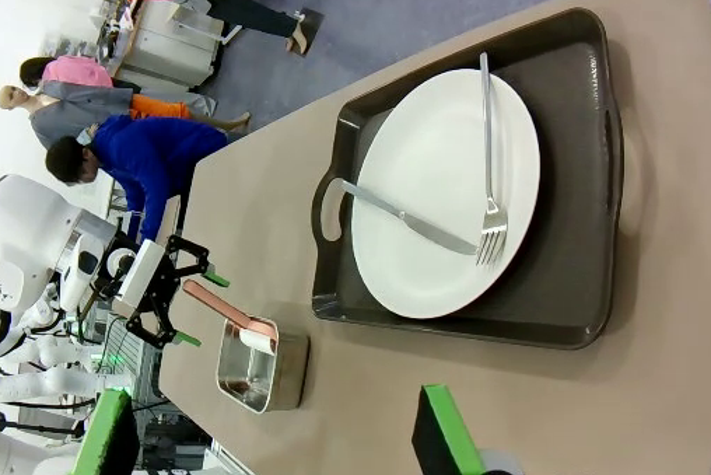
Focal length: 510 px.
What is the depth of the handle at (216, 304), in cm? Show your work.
True span ≈ 10.5 cm
Opposite edges: (185, 283), (248, 325)
Span in pixels = √((248 − 185)² + (325 − 283)²) = 76 px
Distance = focal length × true span ÷ span in pixels = 510 × 10.5 ÷ 76 = 70.5 cm
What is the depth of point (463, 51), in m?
0.47
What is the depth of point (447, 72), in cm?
51.2
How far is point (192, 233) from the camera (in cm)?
121.6
